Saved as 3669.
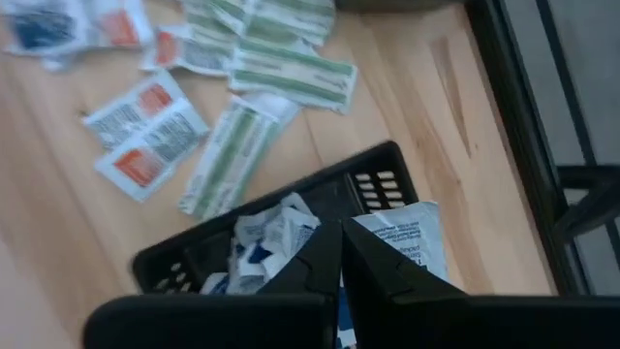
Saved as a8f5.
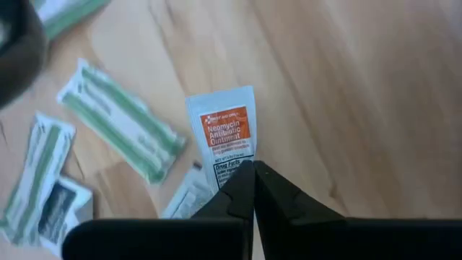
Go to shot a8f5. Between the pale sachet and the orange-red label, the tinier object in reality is the orange-red label.
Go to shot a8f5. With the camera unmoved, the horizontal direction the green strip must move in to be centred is right.
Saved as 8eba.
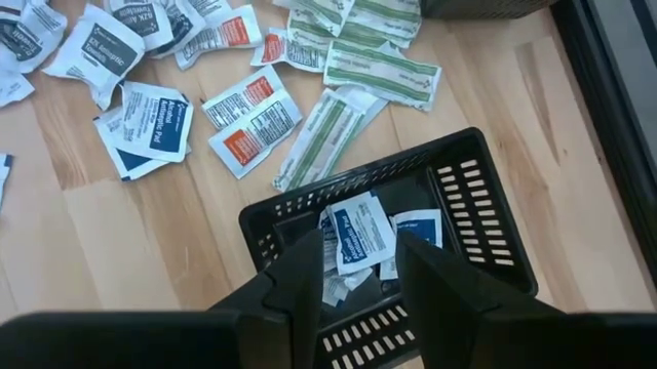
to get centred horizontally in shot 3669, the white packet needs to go right.
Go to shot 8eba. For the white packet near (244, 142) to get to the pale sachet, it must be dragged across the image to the left.
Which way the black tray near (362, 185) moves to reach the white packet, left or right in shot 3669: left.
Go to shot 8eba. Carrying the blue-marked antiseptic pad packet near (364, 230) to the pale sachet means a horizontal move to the left in the frame.
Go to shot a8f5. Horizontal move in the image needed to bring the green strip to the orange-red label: right.
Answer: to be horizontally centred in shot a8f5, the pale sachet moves right.
